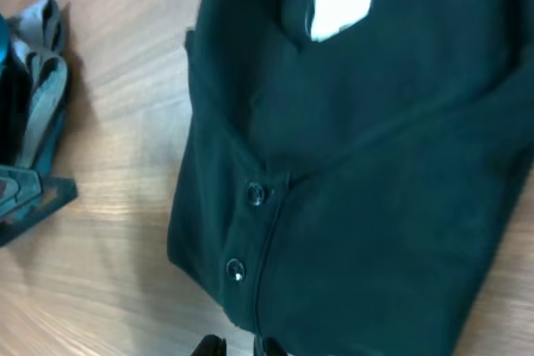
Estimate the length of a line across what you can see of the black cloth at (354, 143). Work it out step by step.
True span ~ 17.8 cm
Edge pixels: (189, 71), (510, 211)
Span in pixels = sqrt((510 - 189)**2 + (211 - 71)**2) = 350 px
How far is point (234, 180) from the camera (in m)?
0.22
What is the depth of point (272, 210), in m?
0.20
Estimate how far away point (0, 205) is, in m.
0.23
